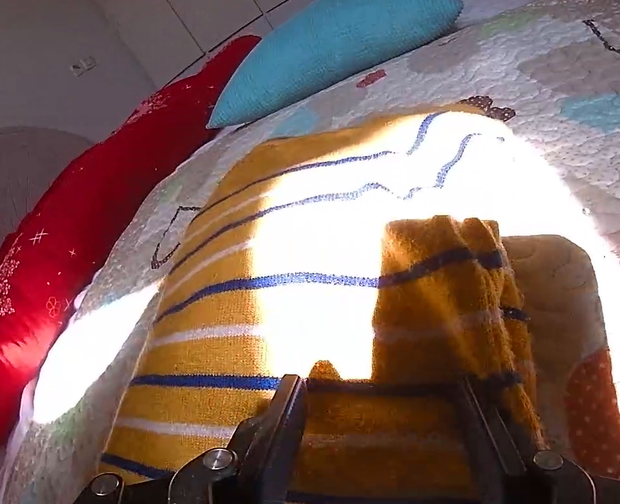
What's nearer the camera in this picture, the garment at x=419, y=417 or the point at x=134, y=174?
the garment at x=419, y=417
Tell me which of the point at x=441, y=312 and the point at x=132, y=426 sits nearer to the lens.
the point at x=441, y=312
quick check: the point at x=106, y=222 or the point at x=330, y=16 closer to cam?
the point at x=330, y=16
